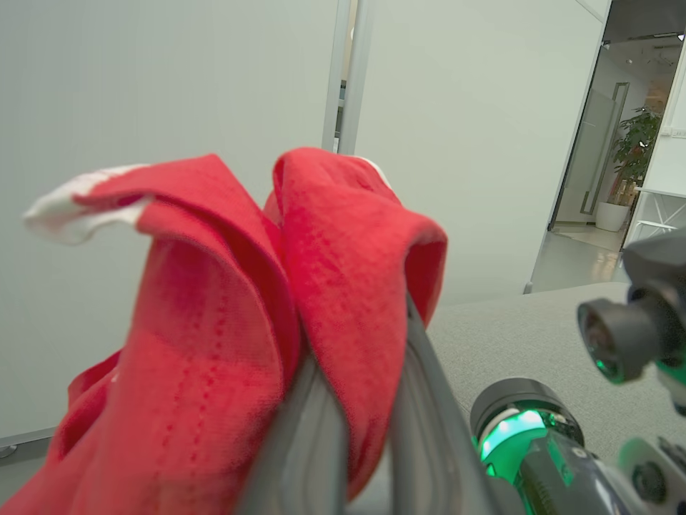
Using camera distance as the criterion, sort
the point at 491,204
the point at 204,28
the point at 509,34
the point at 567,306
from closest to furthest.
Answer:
the point at 204,28 < the point at 567,306 < the point at 509,34 < the point at 491,204

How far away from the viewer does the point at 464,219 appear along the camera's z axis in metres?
1.131

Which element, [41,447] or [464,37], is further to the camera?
[464,37]

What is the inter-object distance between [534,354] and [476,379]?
0.147 meters

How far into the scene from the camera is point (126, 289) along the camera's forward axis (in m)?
0.690

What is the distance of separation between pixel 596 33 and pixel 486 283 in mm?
963

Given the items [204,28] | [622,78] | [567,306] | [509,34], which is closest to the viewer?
[204,28]

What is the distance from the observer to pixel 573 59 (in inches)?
46.48

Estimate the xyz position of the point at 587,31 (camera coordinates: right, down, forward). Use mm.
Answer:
(858, -798, 1175)

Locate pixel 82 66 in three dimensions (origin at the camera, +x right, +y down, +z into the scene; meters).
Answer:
(-0.417, -0.306, 0.565)

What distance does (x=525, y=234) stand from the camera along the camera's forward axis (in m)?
1.341

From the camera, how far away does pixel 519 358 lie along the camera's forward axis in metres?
0.580

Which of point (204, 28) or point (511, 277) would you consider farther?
point (511, 277)

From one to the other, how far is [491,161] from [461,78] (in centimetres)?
28.8

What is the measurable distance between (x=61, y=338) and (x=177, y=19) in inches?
24.33

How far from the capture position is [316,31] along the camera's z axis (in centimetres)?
73.7

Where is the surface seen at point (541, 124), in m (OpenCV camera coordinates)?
(0.691, -0.466, 1.191)

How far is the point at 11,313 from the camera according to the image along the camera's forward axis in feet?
1.982

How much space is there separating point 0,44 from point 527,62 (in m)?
1.251

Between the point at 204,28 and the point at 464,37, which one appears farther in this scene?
the point at 464,37

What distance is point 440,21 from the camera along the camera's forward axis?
870 millimetres

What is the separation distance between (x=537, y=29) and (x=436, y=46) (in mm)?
429

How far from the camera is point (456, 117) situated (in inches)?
38.90
